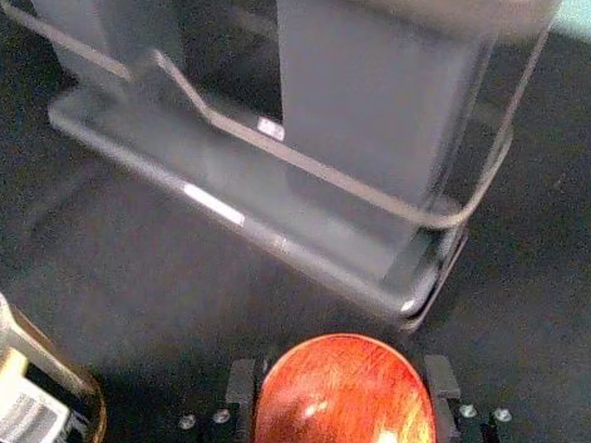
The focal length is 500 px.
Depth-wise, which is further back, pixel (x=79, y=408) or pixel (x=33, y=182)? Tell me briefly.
Pixel (x=33, y=182), by depth.
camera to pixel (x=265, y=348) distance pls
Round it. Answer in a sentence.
It's about 0.22 meters away.
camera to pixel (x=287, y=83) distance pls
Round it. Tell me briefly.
Somewhere near 0.17 meters.
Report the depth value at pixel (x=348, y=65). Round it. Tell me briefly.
Roughly 0.14 meters from the viewpoint.
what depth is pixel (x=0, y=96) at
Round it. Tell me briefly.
Depth: 0.32 meters.
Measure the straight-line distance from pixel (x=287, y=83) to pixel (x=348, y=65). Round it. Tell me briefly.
0.03 meters
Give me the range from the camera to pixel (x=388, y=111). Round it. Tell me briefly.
Looks like 0.15 meters.
